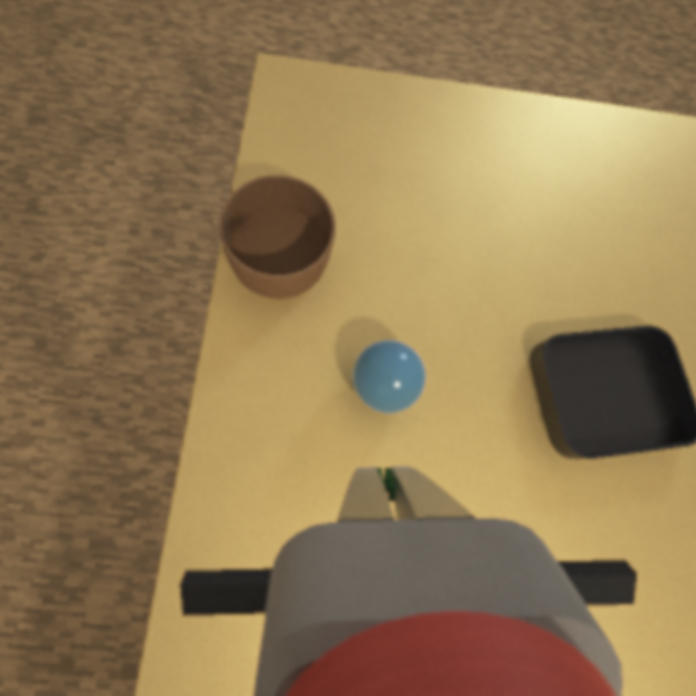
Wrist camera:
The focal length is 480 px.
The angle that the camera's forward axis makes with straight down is 16°.
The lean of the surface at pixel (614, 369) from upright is 90°.
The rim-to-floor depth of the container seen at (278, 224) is 5.6 centimetres.
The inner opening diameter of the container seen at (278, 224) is 10.2 centimetres.
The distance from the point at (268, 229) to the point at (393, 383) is 21.4 centimetres.
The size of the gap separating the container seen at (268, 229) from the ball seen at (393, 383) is 8.4 centimetres.
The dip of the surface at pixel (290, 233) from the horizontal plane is 0°.
